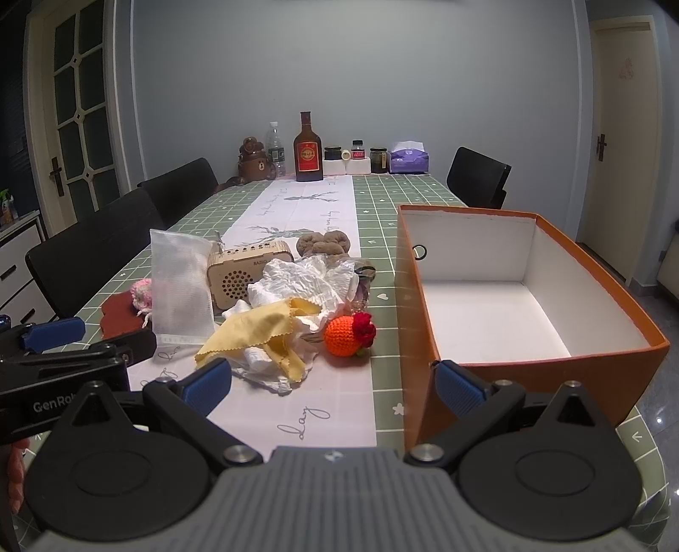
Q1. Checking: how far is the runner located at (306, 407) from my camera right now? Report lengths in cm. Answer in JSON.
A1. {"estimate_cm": 22.8}

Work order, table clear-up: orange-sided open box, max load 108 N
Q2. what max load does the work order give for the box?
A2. 108 N

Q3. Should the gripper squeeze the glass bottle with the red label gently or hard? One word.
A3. Gently

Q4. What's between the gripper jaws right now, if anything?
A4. Nothing, they're empty

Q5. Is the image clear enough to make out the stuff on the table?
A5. Yes, the table items are reasonably sharp and evenly lit by indoor light.

